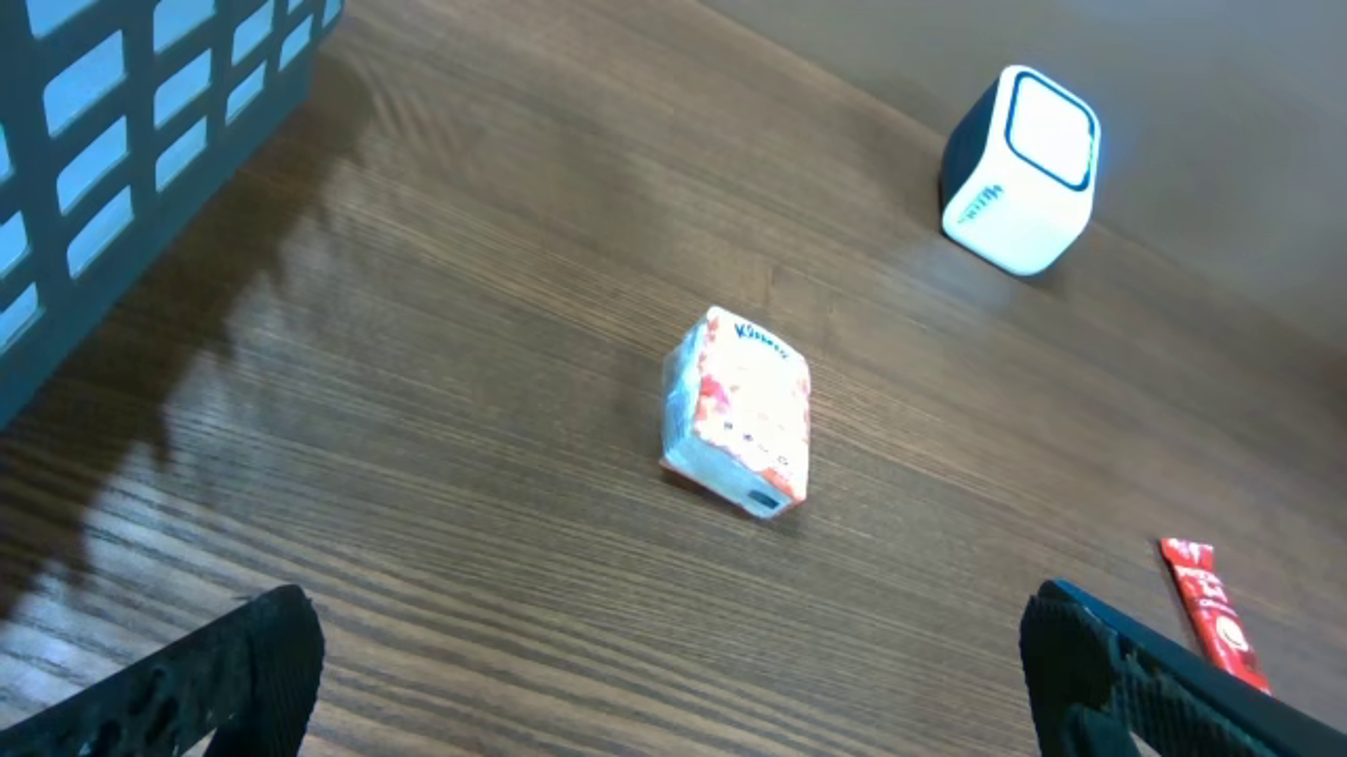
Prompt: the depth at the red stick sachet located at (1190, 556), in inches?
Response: About 14.4 inches from the camera.

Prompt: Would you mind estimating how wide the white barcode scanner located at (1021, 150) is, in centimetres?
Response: I'd put it at 11.2 centimetres.

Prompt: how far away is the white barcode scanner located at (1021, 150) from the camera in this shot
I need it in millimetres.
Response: That's 450 millimetres.

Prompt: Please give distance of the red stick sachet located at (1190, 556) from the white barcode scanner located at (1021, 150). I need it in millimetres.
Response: 266 millimetres

